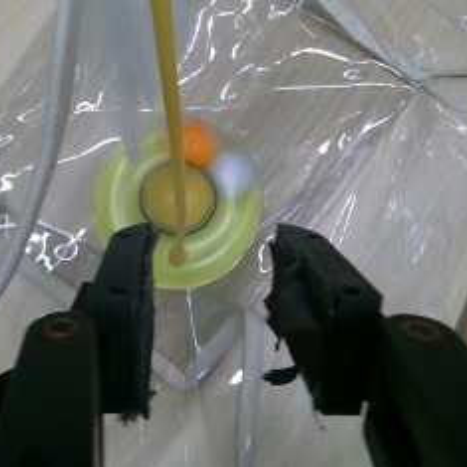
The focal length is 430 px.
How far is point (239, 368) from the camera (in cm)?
26.5
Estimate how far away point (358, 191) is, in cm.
26.9
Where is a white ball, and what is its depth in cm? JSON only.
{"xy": [235, 171], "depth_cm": 22.0}
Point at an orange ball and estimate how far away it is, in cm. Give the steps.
Pixel: (199, 144)
Edge pixels: (196, 121), (202, 167)
Span in the image = √((202 − 196)² + (167 − 121)²) = 46 px
Actual span ≈ 2.5 cm
Distance = focal length × actual span ÷ span in the image = 430 × 2.5 ÷ 46 = 23.4 cm
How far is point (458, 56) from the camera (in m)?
0.274
